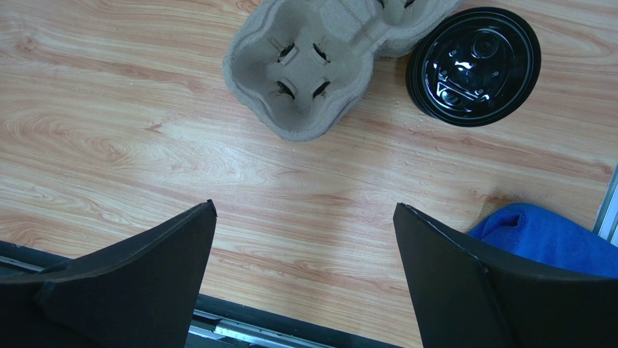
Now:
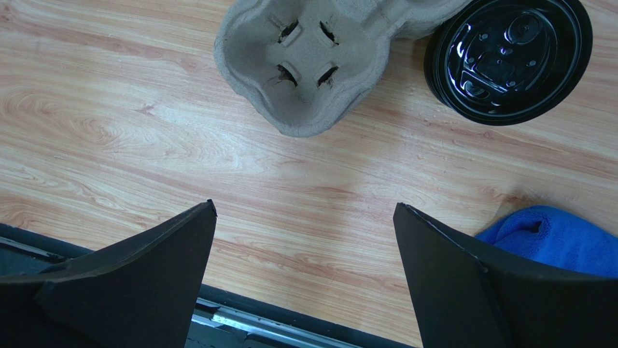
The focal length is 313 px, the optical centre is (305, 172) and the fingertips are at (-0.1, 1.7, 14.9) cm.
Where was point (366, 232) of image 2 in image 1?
[361, 236]
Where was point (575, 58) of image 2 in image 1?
[529, 68]
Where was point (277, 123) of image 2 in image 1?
[278, 128]
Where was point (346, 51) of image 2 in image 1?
[337, 68]
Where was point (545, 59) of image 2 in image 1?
[506, 70]
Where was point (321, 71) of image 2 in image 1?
[316, 85]
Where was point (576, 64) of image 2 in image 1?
[530, 73]
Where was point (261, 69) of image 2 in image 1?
[263, 84]
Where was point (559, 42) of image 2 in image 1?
[515, 55]
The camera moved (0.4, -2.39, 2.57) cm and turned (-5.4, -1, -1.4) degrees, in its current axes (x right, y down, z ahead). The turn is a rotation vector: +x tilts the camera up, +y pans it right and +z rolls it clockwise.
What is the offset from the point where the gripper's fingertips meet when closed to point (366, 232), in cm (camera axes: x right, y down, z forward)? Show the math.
Same point in image 1: (361, 236)
Lens distortion: small
Without the rotation = (361, 236) rotated by (5.4, 1, 1.4) degrees = (365, 207)
Shift in y = 207 - 232 = -25 px
Pixels from centre = 207 - 172 = 35 px
Depth = (focal length * move down - pixels from centre * move ahead) / shift = (313 * (-2.39) - 35 * 2.57) / (-25) = (-748.07 - 89.95) / (-25) = -838.02 / (-25) = 33.5 cm
Right of the camera = (x - centre x) * depth / focal length = (366 - 305) * 33.5 / 313 = 6.5 cm
Down from the camera = (y - centre y) * depth / focal length = (232 - 172) * 33.5 / 313 = 6.4 cm
Offset = (right, down, depth) - fingertips = (6.5, 6.4, 33.5) - (-0.1, 1.7, 14.9) = (6.6, 4.7, 18.6) cm
Between the fingers? no
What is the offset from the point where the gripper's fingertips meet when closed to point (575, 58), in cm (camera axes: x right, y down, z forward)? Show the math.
Same point in image 1: (529, 68)
Lens distortion: small
Without the rotation = (529, 68) rotated by (5.4, 1, 1.4) degrees = (549, 38)
Shift in x = 549 - 575 = -26 px
Pixels from centre = 549 - 305 = 244 px
Depth = (focal length * move right - pixels from centre * move ahead) / shift = (313 * 0.4 - 244 * 2.57) / (-26) = (125.2 - 627.08) / (-26) = -501.88 / (-26) = 19.3 cm
Right of the camera: about 16.9 cm
Down from the camera: about -7.2 cm
Offset = (right, down, depth) - fingertips = (16.9, -7.2, 19.3) - (-0.1, 1.7, 14.9) = (17.0, -8.9, 4.4) cm
Between the fingers? no
